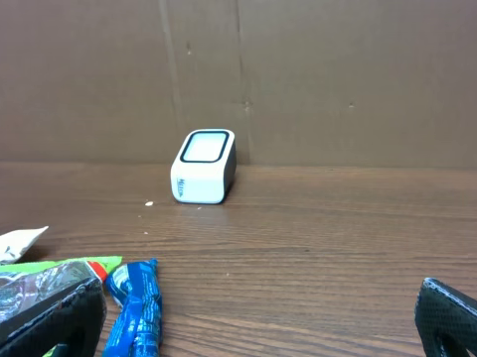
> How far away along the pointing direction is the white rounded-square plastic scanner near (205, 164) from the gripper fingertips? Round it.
It's 41 cm.
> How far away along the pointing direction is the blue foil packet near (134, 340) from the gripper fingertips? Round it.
It's 10 cm.
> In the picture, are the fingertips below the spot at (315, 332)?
No.
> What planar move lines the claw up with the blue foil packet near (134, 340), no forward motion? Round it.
Translate 10 cm left and 15 cm down.
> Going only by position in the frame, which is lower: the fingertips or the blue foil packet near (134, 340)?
The blue foil packet near (134, 340) is lower in the frame.
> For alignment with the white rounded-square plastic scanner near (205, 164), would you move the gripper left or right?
The answer is left.
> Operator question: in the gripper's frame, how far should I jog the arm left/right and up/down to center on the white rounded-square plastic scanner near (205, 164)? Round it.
Shift 9 cm left and 12 cm down.
